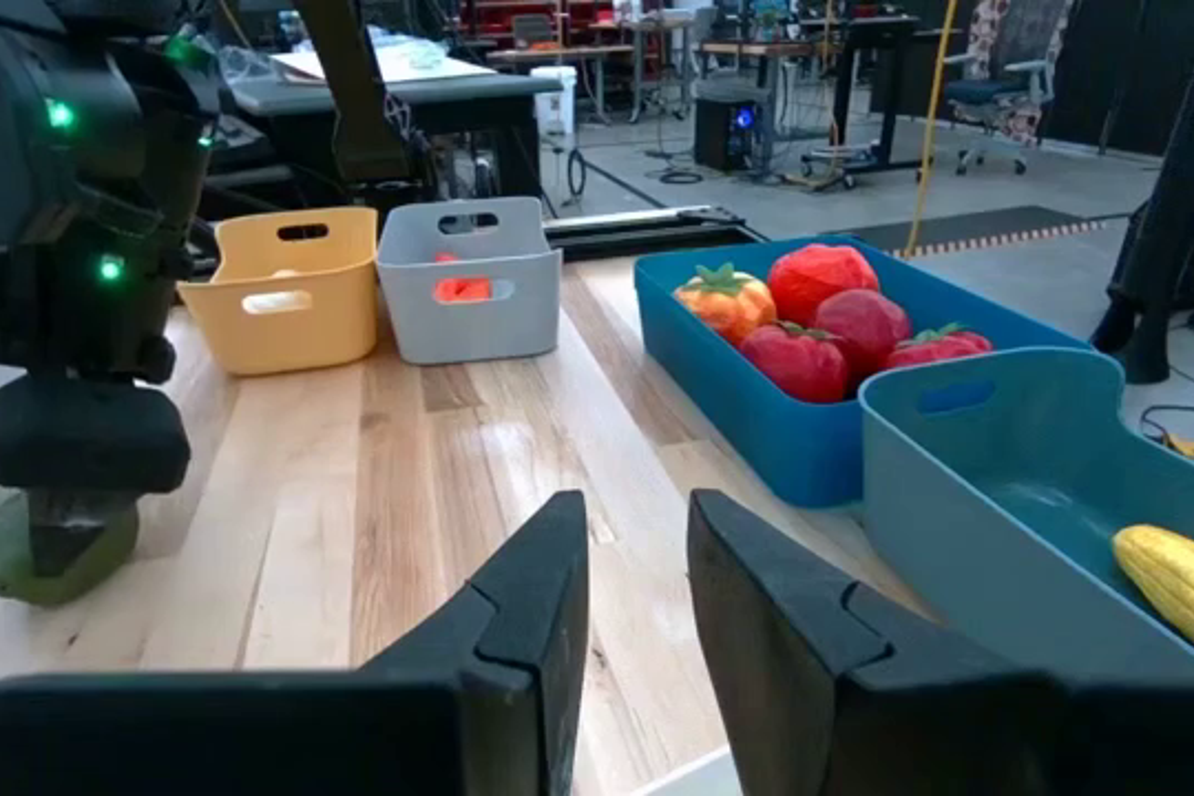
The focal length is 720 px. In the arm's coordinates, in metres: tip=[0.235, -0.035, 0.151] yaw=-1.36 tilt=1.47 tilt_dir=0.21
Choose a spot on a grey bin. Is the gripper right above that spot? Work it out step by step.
Grey bin: pixel (467, 279)
Spot straight below the gripper: below the image
Error right in the image ≈ -0.089 m
Error up in the image ≈ 0.422 m
Image right, in the arm's axes = (cos(yaw), sin(yaw)) = (cos(-1.36), sin(-1.36)) = (0.209, -0.978)
Image up, in the arm's axes = (-sin(yaw), cos(yaw)) = (0.978, 0.209)
Move = error right × image right + error up × image up = -0.089 × (0.209, -0.978) + 0.422 × (0.978, 0.209) = (0.394, 0.175) m
New position = tip + move = (0.235, -0.035) + (0.394, 0.175) = (0.629, 0.140) m
Length of the move = √(0.394² + 0.175²) = 0.431 m
Lined up (within 0.02 m)? 0.431 ≥ 0.02, so no
